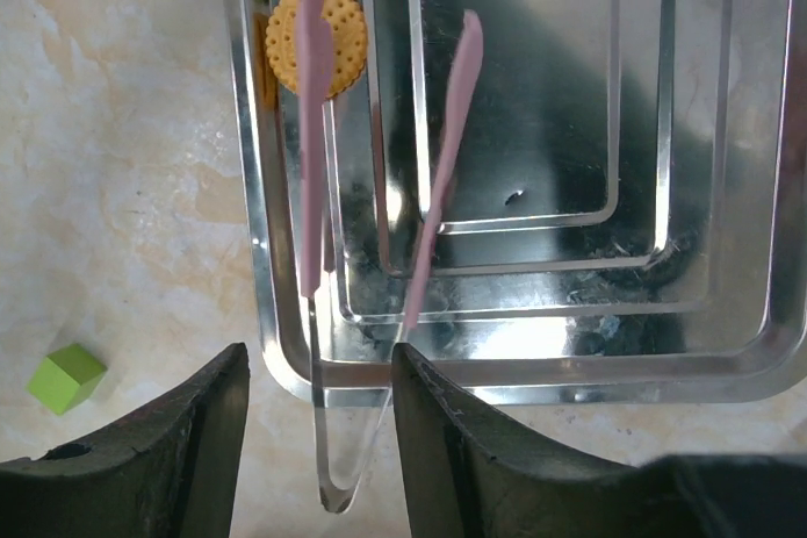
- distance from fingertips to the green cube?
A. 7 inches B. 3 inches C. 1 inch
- A
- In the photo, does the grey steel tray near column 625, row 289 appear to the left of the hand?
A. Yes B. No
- B
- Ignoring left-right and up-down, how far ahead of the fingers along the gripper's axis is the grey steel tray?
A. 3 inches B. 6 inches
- A
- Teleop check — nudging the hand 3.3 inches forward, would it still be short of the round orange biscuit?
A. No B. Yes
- B
